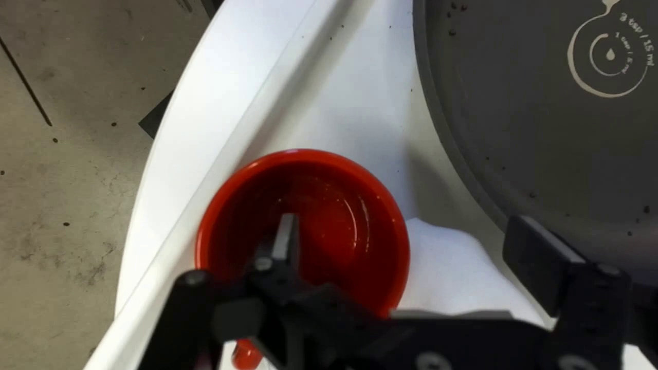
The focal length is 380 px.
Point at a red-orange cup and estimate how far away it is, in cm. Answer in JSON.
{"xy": [307, 183], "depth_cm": 20.9}
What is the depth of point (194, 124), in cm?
24.4
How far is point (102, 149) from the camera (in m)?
0.98
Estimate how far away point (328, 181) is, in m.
0.20
